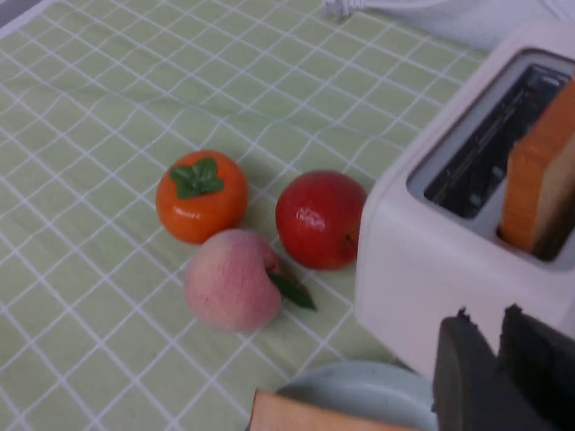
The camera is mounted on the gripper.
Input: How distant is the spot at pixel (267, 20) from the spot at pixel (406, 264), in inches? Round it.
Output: 20 inches
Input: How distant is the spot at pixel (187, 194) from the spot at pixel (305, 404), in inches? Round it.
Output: 8 inches
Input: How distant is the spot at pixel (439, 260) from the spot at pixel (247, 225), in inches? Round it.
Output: 10 inches
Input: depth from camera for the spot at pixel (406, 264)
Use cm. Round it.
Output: 31 centimetres
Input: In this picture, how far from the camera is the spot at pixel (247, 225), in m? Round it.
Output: 0.52 metres
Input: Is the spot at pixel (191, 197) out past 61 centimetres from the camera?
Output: no
